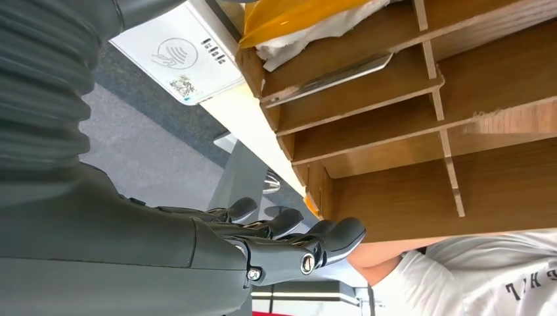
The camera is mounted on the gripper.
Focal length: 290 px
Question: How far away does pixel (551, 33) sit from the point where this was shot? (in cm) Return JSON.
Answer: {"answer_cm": 15.5}

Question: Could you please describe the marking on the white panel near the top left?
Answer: It has a line drawing of a hand with curved lines, along with some dark printed characters and a QR-style code.

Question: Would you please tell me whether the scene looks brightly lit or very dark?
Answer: Brightly lit

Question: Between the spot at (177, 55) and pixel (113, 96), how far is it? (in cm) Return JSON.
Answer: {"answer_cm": 136.5}

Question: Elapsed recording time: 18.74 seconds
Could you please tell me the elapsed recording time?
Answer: 18.74 seconds

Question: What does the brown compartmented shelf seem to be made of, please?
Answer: Wood or a wood-like board

